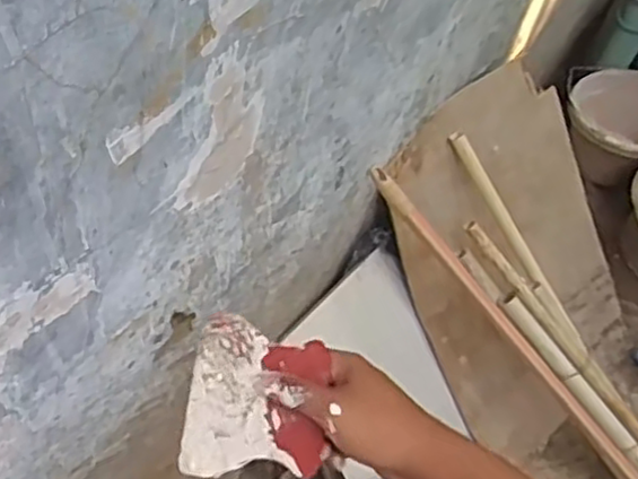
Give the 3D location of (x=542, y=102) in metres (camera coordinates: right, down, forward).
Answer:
(0.377, -0.245, 1.380)

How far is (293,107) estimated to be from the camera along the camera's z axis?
0.688 m

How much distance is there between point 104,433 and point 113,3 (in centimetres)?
51.6

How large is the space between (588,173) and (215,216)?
1.452 metres

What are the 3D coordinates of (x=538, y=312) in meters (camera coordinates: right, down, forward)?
(0.343, 0.112, 1.323)

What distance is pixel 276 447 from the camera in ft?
1.832

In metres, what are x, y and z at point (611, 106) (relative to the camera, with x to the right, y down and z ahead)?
(0.667, -0.321, 1.892)

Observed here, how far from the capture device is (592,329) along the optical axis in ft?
5.324

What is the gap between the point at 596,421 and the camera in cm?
138.5

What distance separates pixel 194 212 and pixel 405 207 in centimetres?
47.6

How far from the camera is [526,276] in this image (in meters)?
1.319

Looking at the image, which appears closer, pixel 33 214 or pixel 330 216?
pixel 33 214

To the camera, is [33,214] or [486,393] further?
[486,393]

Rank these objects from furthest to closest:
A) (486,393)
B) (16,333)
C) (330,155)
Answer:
(486,393) → (330,155) → (16,333)

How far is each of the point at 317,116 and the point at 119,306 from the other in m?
0.286

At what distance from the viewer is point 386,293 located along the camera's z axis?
1.279 meters

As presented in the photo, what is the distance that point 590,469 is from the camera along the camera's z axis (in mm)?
1599

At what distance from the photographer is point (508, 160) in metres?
1.347

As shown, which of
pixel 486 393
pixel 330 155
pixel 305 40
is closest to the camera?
pixel 305 40

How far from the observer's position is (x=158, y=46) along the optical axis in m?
0.443

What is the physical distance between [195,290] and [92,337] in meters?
0.162

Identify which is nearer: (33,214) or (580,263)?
(33,214)

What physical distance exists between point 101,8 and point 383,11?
421 mm
